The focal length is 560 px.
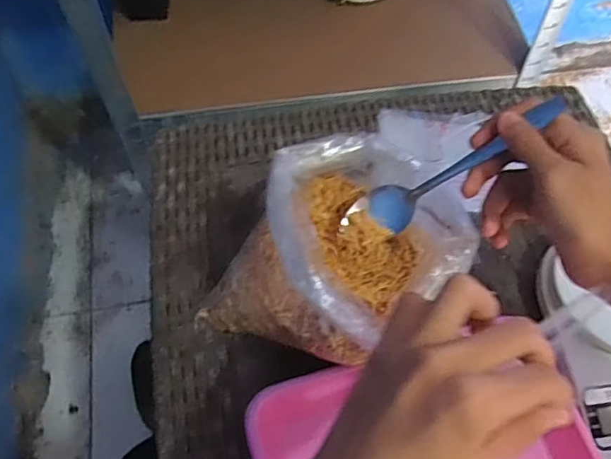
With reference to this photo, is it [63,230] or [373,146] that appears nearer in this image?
[373,146]

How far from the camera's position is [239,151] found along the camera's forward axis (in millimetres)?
536

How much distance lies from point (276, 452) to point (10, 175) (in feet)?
2.643

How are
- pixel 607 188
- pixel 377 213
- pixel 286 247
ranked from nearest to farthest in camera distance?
pixel 607 188 < pixel 286 247 < pixel 377 213

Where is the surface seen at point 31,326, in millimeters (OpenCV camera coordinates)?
(-428, 154, 901)

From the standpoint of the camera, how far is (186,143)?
0.541m

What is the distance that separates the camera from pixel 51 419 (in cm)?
82.7

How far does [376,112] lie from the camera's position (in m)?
0.557

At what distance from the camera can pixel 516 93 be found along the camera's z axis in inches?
22.21

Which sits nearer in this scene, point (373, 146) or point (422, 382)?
point (422, 382)

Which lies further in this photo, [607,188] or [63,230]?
[63,230]

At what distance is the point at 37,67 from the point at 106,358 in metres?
0.580

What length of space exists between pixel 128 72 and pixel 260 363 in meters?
0.562

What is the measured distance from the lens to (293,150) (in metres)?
0.404

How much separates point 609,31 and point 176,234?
1.139m

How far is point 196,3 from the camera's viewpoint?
0.868 metres

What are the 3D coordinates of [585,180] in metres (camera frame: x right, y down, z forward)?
(0.158, -0.027, 0.306)

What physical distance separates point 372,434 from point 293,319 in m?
0.150

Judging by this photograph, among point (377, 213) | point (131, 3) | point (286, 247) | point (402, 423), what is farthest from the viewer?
point (131, 3)

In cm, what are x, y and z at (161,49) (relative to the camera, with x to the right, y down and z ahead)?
(-20.8, -26.2, 85.4)

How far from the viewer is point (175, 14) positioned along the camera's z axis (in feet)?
2.815

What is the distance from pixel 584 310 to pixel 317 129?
293 millimetres

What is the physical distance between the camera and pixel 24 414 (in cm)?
83.0
